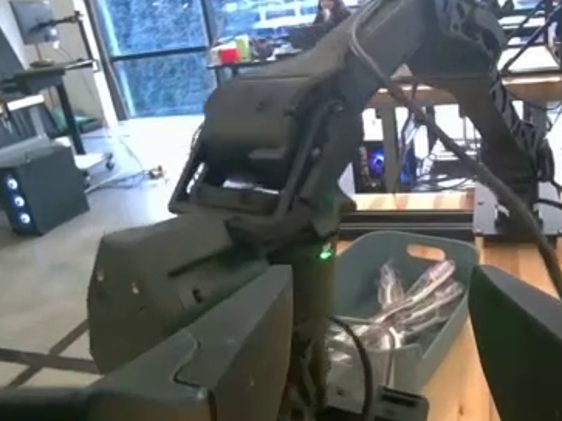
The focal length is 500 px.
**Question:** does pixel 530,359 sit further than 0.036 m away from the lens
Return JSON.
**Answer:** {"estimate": true}

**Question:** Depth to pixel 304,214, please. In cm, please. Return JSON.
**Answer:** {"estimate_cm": 24.0}

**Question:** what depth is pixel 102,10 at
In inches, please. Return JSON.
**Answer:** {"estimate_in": 203.8}

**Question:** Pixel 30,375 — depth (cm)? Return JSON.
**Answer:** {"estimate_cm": 212.2}

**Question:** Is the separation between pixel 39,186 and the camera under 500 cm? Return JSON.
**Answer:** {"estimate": true}

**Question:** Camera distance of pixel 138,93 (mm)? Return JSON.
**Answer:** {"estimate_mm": 5378}

